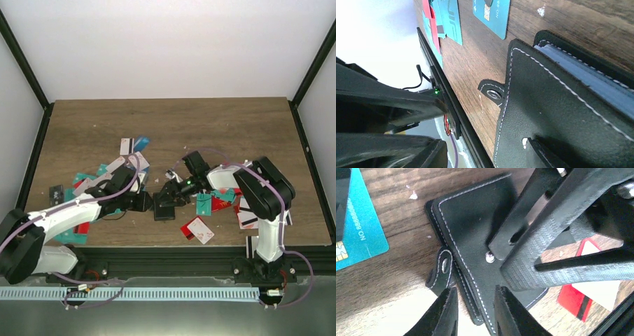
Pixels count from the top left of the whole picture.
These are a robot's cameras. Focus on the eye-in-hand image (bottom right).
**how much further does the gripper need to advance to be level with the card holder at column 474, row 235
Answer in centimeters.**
5.0 cm.

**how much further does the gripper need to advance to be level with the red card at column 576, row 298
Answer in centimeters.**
8.9 cm.

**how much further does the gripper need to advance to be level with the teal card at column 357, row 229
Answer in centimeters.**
3.8 cm.

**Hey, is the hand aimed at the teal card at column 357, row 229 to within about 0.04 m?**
No.

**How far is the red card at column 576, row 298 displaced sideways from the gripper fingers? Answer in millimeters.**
Right 110 mm.

